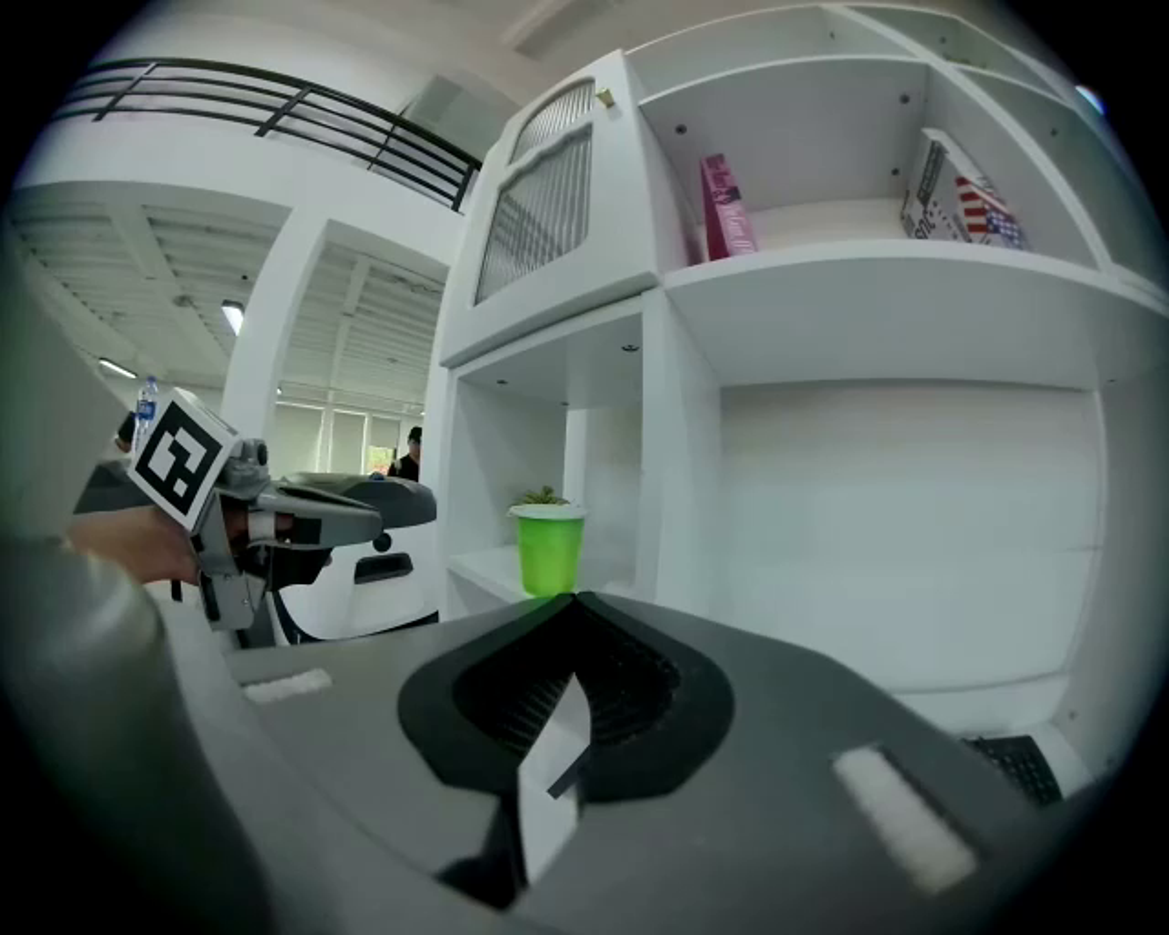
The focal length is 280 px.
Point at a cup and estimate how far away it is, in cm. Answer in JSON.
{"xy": [547, 550], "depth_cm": 23.1}
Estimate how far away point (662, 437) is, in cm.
16.5
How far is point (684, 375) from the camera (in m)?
0.199
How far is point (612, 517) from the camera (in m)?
0.510
